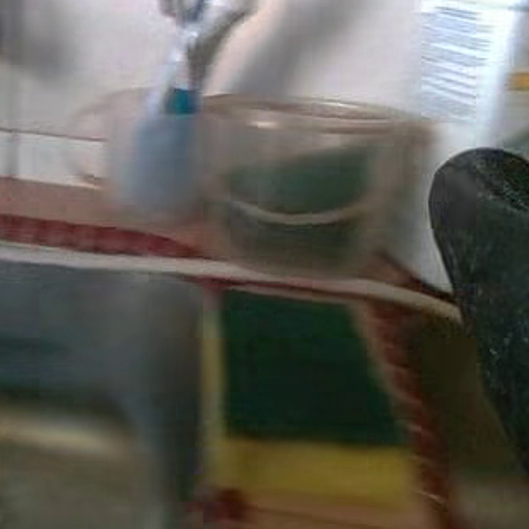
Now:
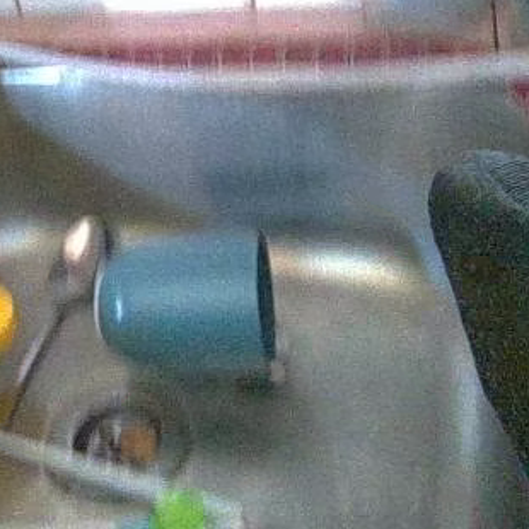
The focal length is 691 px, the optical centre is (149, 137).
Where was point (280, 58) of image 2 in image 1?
[24, 233]
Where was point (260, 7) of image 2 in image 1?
[18, 184]
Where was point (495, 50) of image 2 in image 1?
[199, 251]
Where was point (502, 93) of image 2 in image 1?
[199, 288]
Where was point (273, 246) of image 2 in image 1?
[2, 411]
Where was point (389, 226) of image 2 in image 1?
[107, 399]
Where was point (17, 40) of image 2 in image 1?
out of view
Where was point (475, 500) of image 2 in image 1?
out of view
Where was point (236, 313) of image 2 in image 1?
out of view
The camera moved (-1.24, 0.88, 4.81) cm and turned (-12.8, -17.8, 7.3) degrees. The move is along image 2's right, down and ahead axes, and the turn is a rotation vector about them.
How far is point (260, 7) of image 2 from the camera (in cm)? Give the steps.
Match in image 1: (18, 184)
Lens distortion: small
With the camera's turn undone = (18, 184) rotated by (12.8, 17.8, -7.3) degrees = (232, 31)
Parallax in x = 232 - 260 = -28 px
Pixels from centre = 232 - 149 = 83 px
Depth = (focal length * move right - pixels from centre * move ahead) / parallax = (691 * (-1.24) - 83 * 4.81) / (-28) = (-856.84 - 399.23) / (-28) = -1256.07 / (-28) = 44.9 cm
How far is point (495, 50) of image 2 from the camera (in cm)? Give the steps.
Match in image 1: (199, 251)
Lens distortion: small
With the camera's turn undone = (199, 251) rotated by (12.8, 17.8, -7.3) degrees = (431, 75)
Parallax in x = 431 - 495 = -64 px
Pixels from centre = 431 - 149 = 282 px
Depth = (focal length * move right - pixels from centre * move ahead) / parallax = (691 * (-1.24) - 282 * 4.81) / (-64) = (-856.84 - 1356.42) / (-64) = -2213.26 / (-64) = 34.6 cm
